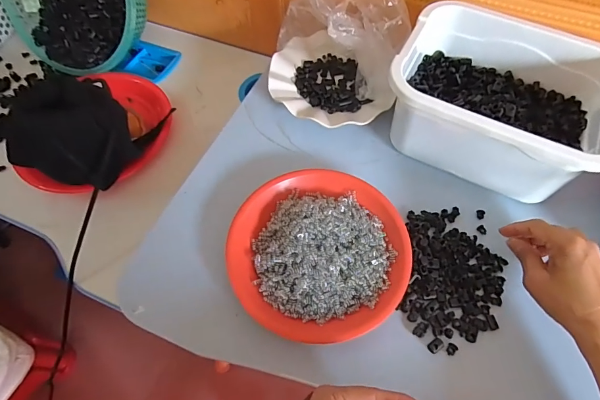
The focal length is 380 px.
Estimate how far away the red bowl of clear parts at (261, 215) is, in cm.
43.0
